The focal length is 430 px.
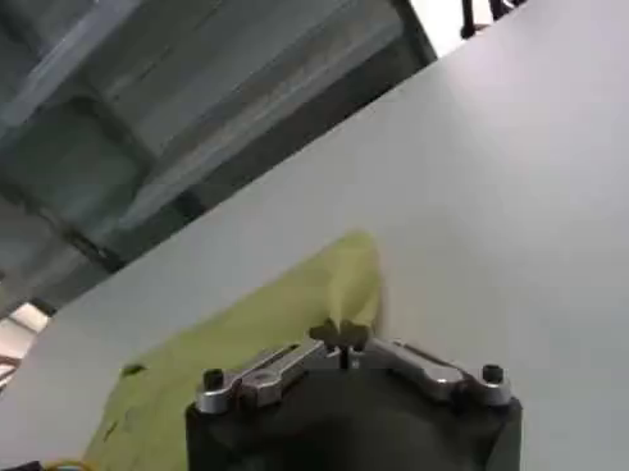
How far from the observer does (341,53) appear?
936 millimetres

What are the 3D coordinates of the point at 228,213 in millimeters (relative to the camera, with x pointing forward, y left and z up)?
(559, 112, 29)

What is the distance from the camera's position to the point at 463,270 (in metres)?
0.253

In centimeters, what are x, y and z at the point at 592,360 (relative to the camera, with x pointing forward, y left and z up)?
(17.7, -12.0, -5.4)

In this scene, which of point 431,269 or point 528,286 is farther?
point 431,269

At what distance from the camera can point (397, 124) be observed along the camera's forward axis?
1.401 ft

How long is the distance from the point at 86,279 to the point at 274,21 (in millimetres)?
1327

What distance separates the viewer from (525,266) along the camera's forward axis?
0.746 ft

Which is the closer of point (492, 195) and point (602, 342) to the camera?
point (602, 342)

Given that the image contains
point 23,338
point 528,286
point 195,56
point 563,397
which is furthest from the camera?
point 23,338

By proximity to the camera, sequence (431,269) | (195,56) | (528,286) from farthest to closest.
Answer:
(195,56)
(431,269)
(528,286)

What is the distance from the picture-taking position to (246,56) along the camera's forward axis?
127.6 centimetres

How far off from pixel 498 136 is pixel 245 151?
119.0 centimetres

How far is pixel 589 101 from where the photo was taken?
278 millimetres

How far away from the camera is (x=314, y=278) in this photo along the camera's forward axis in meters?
0.325

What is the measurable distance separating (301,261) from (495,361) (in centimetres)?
19.1

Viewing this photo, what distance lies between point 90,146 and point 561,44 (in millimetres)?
1288

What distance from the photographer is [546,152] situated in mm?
273

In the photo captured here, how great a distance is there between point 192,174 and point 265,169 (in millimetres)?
385

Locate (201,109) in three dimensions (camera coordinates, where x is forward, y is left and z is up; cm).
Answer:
(137.7, 36.1, 40.3)

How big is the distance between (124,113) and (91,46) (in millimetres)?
498

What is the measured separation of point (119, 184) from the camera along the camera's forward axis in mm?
1314
